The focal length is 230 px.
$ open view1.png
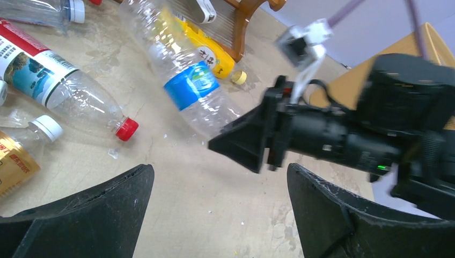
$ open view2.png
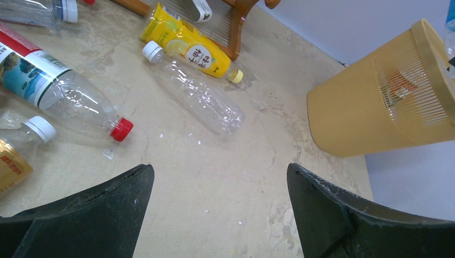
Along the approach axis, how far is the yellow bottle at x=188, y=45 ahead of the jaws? 30.6 cm along the approach axis.
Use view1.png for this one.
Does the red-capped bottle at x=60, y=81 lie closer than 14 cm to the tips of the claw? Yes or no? No.
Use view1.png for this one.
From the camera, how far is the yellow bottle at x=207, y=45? Approximately 42.6 cm.
